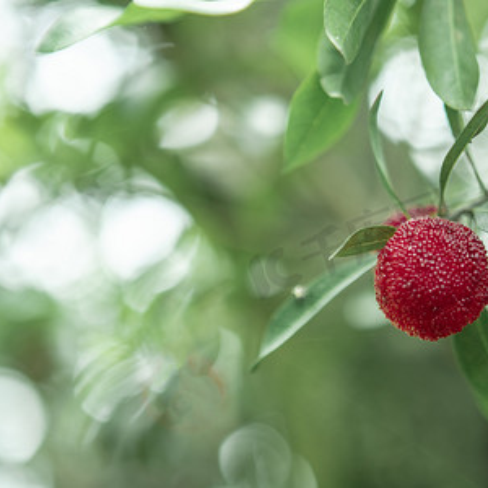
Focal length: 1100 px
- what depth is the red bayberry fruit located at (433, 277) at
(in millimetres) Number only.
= 210
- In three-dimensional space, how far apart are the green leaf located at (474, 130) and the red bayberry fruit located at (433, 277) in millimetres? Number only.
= 29
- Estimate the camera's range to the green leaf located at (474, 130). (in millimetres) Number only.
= 207
